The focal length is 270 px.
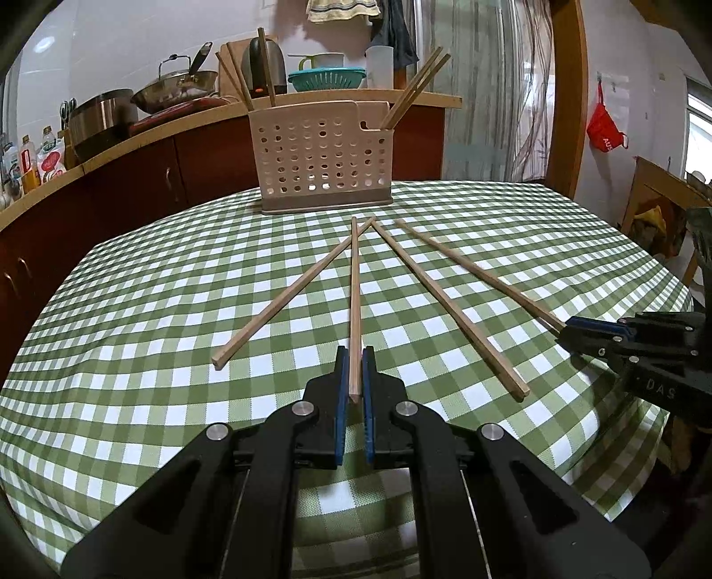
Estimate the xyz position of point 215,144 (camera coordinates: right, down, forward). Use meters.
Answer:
(-0.352, -0.359, 0.558)

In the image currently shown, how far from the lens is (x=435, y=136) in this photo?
663 mm

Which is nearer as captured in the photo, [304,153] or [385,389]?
[385,389]

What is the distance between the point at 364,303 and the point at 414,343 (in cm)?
5.1

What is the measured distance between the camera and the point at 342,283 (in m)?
0.22

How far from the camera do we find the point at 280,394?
0.14 m

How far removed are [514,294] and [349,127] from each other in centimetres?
26.1

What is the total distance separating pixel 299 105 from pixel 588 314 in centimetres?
37.2

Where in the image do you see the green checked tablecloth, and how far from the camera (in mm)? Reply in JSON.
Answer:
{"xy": [132, 312], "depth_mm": 196}

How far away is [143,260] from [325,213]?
25.4 centimetres

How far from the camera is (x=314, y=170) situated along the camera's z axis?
0.32m

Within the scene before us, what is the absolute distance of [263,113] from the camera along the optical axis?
10.64 inches

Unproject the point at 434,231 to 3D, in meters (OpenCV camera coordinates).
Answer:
(0.090, -0.064, 0.299)

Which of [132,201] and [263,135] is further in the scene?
[132,201]

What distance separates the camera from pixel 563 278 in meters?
0.22

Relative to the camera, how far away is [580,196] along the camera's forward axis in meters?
1.47

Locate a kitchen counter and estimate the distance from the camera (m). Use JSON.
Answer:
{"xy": [148, 138], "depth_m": 0.478}

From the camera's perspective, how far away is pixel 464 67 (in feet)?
3.80

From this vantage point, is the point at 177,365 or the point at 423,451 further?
the point at 177,365

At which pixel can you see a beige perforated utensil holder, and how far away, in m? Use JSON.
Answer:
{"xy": [320, 161], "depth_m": 0.318}
